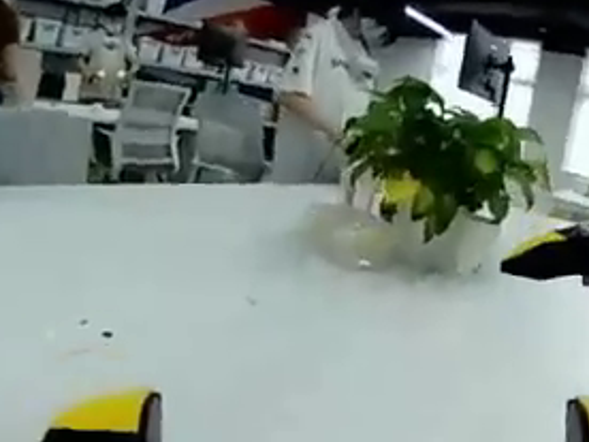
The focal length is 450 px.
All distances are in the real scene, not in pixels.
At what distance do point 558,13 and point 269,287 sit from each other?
5045 mm

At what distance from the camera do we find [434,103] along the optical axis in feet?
2.445

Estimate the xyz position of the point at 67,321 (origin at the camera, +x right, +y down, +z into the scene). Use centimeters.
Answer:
(-24.1, 10.6, 42.3)

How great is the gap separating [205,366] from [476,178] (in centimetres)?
52.9

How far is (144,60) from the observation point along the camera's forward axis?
16.354ft

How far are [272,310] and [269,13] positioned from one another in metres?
5.835

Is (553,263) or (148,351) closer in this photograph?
(553,263)

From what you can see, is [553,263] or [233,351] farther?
[233,351]

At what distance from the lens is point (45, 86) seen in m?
4.513

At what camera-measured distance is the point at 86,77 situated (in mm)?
4164

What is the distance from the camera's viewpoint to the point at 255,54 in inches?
213.59

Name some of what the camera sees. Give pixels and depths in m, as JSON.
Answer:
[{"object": "white table", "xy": [13, 302], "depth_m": 0.424}, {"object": "potted green plant", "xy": [440, 165], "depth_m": 0.715}]

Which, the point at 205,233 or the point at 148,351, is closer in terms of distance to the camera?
the point at 148,351

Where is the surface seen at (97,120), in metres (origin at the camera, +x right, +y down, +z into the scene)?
(-1.341, -0.634, 2.768)

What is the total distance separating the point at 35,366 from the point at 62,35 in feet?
18.058

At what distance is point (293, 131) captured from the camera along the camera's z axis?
5.377 feet

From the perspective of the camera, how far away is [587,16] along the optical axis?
12.139 ft

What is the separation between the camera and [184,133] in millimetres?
3170
